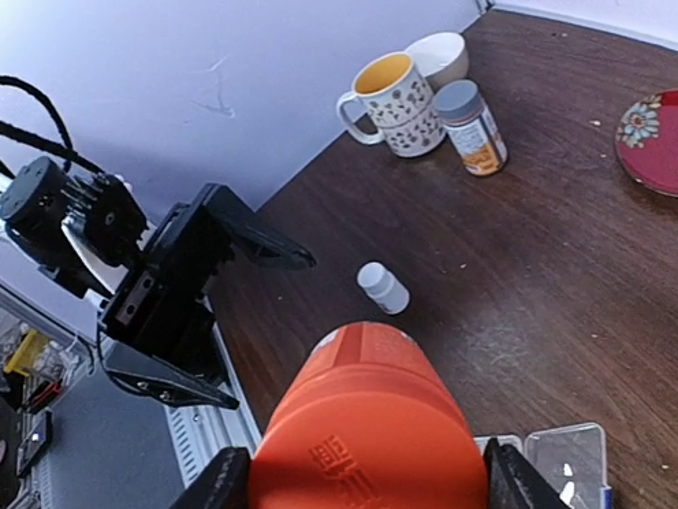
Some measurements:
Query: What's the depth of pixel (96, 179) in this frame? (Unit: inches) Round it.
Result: Roughly 8 inches.
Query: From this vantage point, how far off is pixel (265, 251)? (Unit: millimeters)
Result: Roughly 293 millimeters.
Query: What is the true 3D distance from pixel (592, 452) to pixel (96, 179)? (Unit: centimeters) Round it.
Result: Roughly 38 centimeters.
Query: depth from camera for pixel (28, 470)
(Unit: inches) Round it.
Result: Roughly 28 inches.
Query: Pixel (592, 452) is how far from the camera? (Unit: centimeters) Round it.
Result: Roughly 30 centimeters.
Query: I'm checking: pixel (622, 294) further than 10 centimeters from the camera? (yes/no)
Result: Yes.
